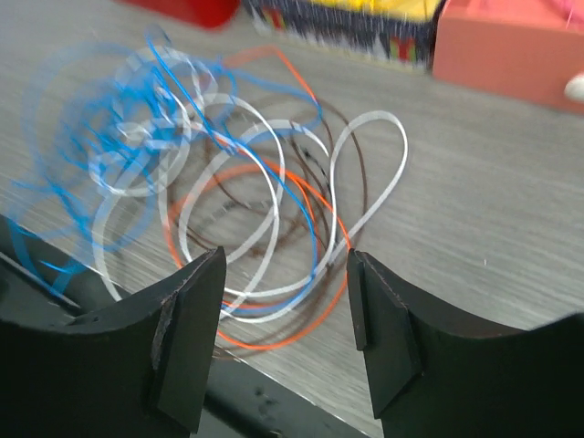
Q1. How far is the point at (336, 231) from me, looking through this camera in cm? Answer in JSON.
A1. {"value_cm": 26}

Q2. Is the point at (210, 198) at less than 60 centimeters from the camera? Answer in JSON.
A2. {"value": true}

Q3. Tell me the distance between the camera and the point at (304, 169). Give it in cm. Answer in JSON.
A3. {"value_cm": 28}

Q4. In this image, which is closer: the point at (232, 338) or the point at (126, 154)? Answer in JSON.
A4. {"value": "point at (232, 338)"}

